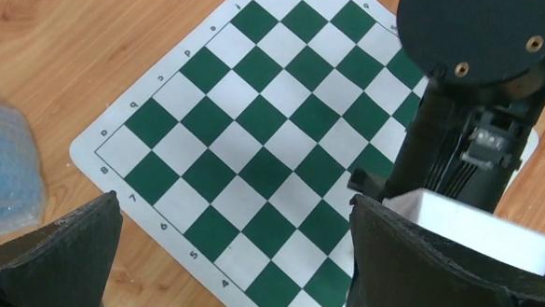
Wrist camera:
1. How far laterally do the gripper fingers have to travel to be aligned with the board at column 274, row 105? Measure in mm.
35 mm to the right, approximately.
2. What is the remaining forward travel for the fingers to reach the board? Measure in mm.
The board is 205 mm ahead.
